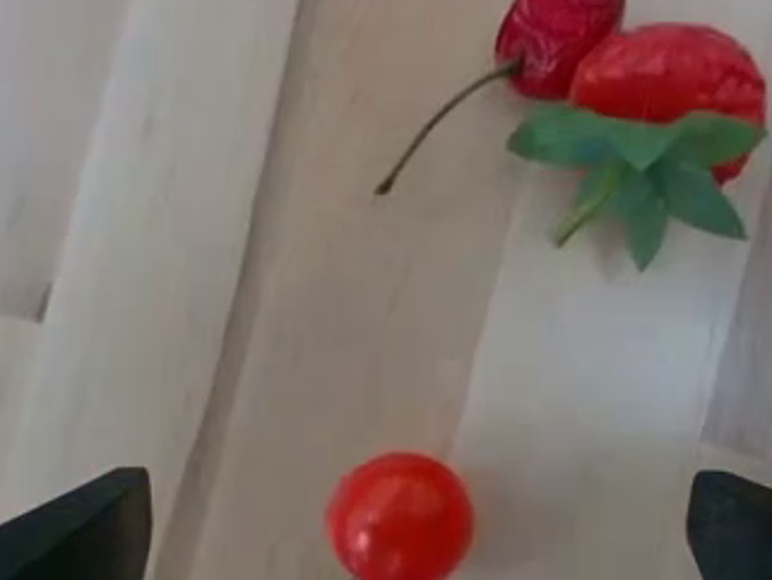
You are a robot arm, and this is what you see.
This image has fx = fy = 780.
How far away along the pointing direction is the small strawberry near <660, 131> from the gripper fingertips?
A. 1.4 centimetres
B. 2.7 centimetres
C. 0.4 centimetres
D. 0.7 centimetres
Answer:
B
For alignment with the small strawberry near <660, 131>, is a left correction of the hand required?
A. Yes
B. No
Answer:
B
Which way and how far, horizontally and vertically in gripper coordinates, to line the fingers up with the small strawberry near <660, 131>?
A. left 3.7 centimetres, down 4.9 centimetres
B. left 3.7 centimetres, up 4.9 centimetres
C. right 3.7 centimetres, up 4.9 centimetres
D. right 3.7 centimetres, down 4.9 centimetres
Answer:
C
